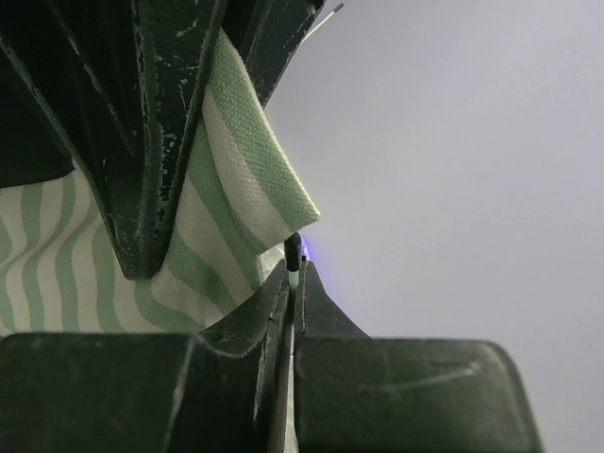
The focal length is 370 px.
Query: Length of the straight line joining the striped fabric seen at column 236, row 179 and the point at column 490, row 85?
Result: ~58.6 cm.
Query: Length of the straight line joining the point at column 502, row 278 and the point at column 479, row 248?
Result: ~5.0 cm.
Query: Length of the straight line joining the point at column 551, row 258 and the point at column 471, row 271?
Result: ~10.0 cm.
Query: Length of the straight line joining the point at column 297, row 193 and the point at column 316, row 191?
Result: ~63.9 cm.
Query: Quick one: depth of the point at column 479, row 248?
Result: ~52.7 cm.
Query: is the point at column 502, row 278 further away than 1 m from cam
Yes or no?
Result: No.
